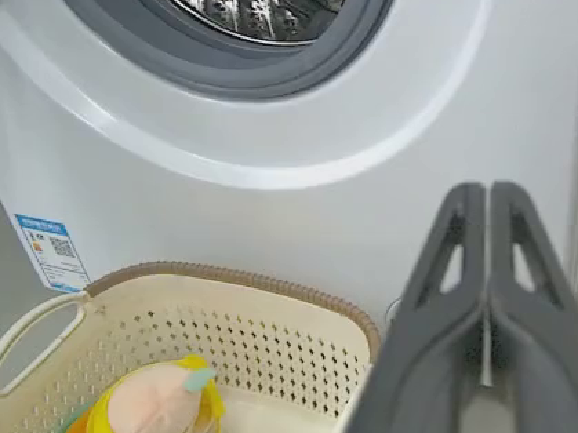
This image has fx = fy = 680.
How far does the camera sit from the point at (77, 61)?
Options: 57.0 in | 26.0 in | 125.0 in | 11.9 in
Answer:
26.0 in
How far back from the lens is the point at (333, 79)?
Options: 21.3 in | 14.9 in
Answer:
21.3 in
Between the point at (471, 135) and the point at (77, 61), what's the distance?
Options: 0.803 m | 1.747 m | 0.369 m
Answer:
0.369 m
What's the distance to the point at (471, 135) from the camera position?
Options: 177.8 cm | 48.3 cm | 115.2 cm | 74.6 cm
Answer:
48.3 cm
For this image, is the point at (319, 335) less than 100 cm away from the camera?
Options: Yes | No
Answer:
Yes
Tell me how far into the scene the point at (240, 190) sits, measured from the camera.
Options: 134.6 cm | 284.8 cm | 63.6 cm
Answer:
63.6 cm
